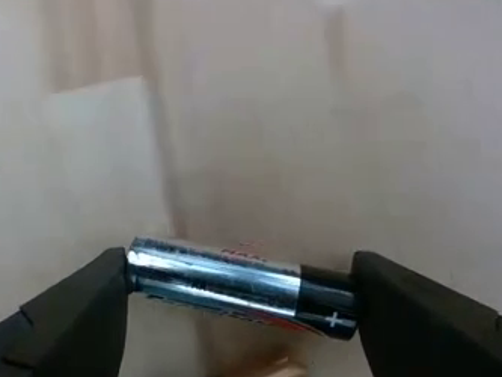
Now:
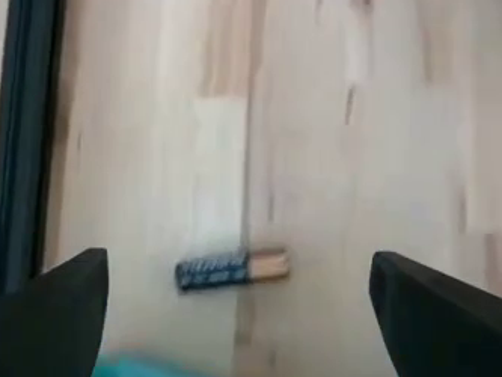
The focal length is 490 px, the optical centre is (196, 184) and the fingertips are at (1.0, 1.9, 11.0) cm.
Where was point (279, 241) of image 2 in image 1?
[270, 342]
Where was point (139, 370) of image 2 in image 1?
out of view
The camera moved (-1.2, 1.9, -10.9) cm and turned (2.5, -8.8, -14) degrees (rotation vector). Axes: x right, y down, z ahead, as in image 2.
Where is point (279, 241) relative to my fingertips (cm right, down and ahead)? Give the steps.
Same point in image 1: (270, 342)
Lens distortion: small
Without the rotation = (270, 342) rotated by (-2.5, 8.8, 14) degrees = (305, 394)
Parallax in y = 394 - 241 = 153 px
Pixels from centre = 394 - 184 = 210 px
Depth = (focal length · move down - pixels from centre · move ahead) / parallax = (490 · 1.9 - 210 · (-10.9)) / 153 = (931 - (-2289)) / 153 = 3220 / 153 = 21.0 cm
Right of the camera = (x - centre x) · depth / focal length = (279 - 196) · 21.0 / 490 = 3.6 cm
Down from the camera = (y - centre y) · depth / focal length = (241 - 184) · 21.0 / 490 = 2.4 cm
Offset = (right, down, depth) - fingertips = (3.6, 2.4, 21.0) - (1.0, 1.9, 11.0) = (2.6, 0.5, 10.0) cm
Would the fingertips close on that exact spot? no
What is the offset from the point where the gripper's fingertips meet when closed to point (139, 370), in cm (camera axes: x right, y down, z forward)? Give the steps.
Same point in image 1: out of view, so can't triangulate
Depth ≈ 21.1 cm
Right of the camera = (x - centre x) · depth / focal length = (139 - 196) · 21.1 / 490 = -2.5 cm
Down from the camera = (y - centre y) · depth / focal length = (370 - 184) · 21.1 / 490 = 8.0 cm
Offset = (right, down, depth) - fingertips = (-2.5, 8.0, 21.1) - (1.0, 1.9, 11.0) = (-3.5, 6.1, 10.1) cm
Would the fingertips close on that exact spot? no
